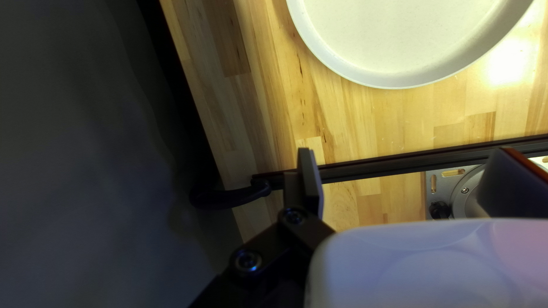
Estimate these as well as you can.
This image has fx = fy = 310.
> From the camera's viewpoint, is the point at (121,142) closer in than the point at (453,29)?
No.
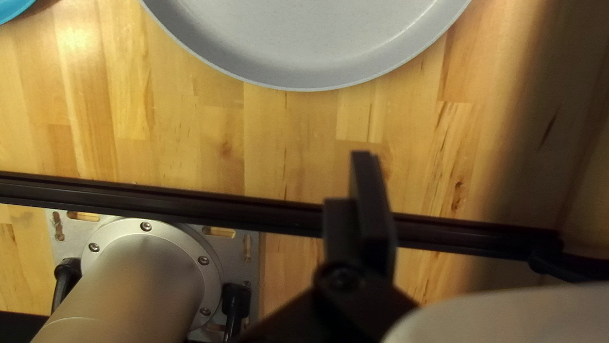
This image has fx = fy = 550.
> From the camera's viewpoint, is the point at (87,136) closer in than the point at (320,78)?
No.
